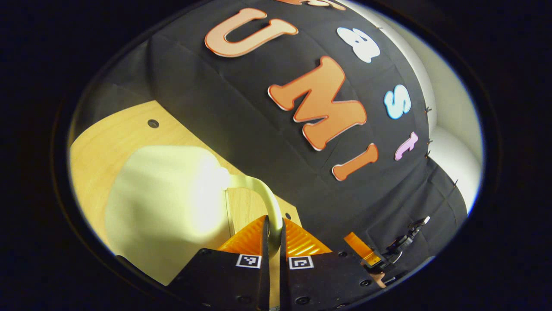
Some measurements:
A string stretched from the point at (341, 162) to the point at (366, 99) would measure 14.9 in.
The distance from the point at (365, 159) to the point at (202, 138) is 33.0 in.
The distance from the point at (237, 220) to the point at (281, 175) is 13.1 in.
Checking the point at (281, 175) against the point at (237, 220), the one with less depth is the point at (237, 220).
